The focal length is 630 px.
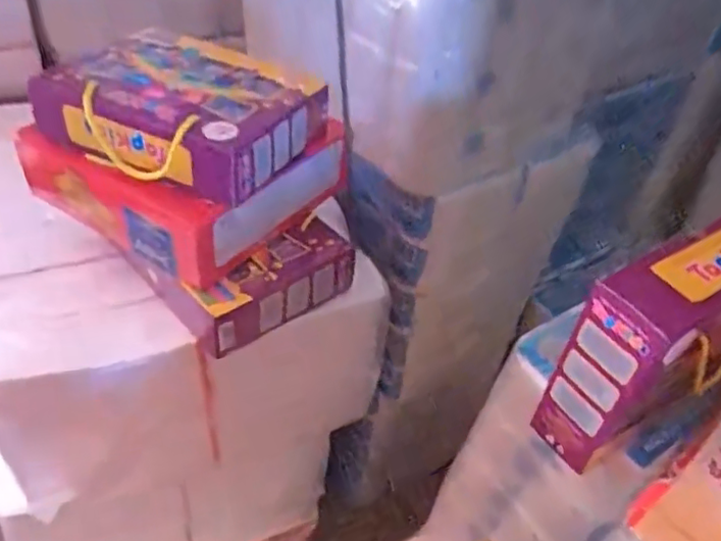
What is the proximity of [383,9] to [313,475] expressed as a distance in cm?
71.1

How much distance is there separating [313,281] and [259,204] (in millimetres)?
115

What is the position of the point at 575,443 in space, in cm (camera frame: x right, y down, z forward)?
(18.9, 15.2, 54.5)

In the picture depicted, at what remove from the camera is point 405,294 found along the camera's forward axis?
908mm

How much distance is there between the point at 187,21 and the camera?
0.830 m

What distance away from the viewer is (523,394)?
2.191 ft

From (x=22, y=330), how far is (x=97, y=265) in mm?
113

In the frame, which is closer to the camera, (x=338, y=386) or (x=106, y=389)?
(x=106, y=389)

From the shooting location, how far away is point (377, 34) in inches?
30.46

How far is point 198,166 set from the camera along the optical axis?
0.620 meters

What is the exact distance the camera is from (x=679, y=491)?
19.55 inches

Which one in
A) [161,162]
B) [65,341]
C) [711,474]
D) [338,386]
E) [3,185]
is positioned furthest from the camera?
[338,386]

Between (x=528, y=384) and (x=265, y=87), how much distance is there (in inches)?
16.74

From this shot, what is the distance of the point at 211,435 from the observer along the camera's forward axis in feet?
2.594

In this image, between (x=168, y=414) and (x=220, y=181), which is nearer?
(x=220, y=181)

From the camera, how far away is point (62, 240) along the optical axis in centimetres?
79.4

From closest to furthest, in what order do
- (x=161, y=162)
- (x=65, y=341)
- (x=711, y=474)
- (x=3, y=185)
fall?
(x=711, y=474) < (x=161, y=162) < (x=65, y=341) < (x=3, y=185)

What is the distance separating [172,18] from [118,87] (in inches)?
9.95

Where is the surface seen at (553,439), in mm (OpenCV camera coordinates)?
(176, 154, 566)

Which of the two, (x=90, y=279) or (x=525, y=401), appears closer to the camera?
(x=525, y=401)

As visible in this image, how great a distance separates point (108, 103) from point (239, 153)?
0.453 feet

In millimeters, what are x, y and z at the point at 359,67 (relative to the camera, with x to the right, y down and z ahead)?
(-1, -264, 819)

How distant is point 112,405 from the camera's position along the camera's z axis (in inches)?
27.81
